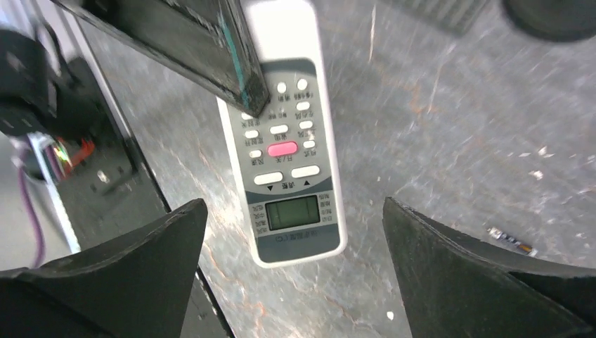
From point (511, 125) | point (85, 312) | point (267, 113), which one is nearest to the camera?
point (85, 312)

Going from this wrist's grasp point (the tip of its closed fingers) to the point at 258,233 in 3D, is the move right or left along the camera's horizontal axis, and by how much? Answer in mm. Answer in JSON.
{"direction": "left", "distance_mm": 18}

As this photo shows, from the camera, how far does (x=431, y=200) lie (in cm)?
31.2

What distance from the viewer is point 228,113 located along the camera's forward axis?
146 millimetres

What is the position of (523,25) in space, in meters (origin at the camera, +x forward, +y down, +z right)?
(0.324, -0.155, 0.245)

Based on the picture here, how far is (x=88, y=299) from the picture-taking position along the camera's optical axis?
0.07 metres

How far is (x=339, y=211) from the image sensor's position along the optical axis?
16.2 centimetres

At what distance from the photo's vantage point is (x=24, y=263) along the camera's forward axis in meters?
0.37

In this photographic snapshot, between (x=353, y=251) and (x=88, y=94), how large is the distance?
1.279 ft

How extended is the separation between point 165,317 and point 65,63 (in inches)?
17.98

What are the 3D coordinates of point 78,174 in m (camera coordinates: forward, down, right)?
(0.377, 0.007, -0.273)

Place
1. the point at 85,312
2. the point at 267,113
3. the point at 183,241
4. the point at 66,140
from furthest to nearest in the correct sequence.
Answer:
the point at 66,140, the point at 267,113, the point at 183,241, the point at 85,312

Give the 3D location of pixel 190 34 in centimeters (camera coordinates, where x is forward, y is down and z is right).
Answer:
(12.9, -5.8, -4.6)

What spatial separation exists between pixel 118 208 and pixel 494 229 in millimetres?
415

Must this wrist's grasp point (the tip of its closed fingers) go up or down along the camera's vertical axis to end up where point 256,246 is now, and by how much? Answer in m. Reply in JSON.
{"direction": "down", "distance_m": 0.023}

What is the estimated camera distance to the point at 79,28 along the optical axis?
17.00 inches

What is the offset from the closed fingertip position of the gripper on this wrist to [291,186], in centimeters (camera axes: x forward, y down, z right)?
(0.7, -0.9, -0.1)

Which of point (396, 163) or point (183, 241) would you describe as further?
point (396, 163)

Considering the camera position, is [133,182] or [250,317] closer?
[250,317]

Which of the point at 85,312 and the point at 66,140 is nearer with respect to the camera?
the point at 85,312

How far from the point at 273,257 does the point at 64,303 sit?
0.11m

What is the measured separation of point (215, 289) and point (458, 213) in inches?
10.55

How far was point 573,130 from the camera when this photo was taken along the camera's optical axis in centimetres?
30.4

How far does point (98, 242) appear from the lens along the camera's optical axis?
1.176 ft

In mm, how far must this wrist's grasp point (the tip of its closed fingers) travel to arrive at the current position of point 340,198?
27

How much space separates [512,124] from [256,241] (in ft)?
0.99

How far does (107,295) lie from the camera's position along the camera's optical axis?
0.07 meters
